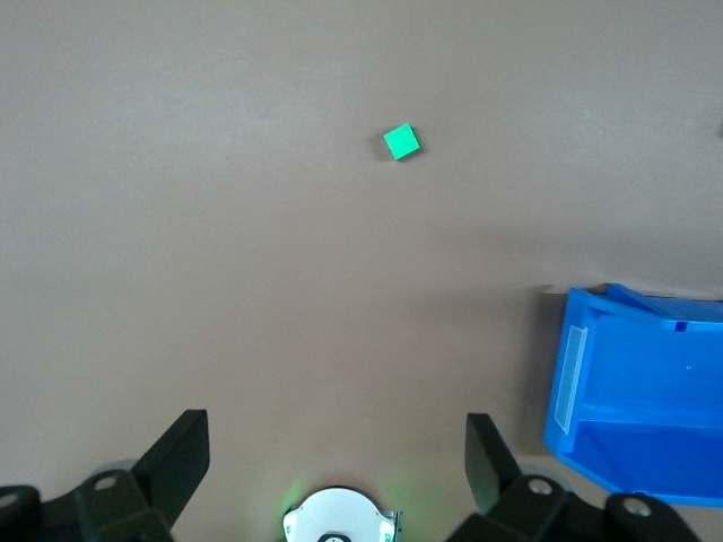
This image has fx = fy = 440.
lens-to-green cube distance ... 21.9in
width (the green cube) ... 1.4in
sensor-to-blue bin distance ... 25.4in
